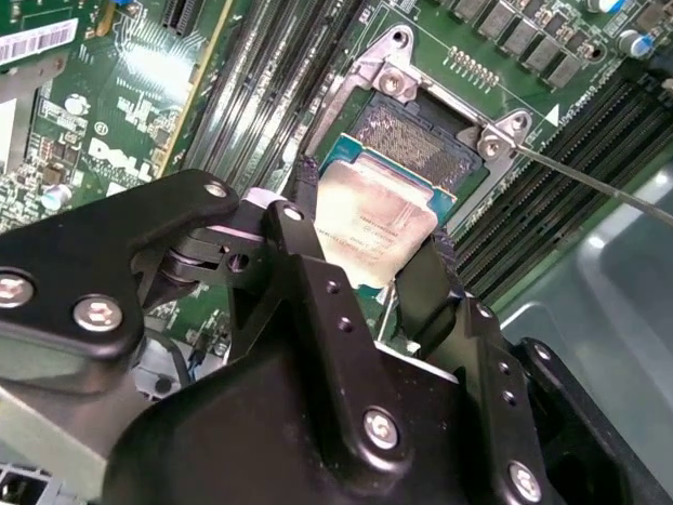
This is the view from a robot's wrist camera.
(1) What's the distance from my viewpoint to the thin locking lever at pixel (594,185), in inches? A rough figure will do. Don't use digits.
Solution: five inches
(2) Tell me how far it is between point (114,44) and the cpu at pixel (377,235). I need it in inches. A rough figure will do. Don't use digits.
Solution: five inches
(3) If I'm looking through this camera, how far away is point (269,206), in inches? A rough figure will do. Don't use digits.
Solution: four inches
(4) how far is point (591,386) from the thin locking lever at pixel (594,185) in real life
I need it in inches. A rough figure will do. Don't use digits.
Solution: three inches
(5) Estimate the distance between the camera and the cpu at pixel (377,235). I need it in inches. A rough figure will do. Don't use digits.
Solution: six inches
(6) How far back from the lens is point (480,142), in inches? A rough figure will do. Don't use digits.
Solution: six inches
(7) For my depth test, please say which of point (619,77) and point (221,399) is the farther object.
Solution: point (619,77)
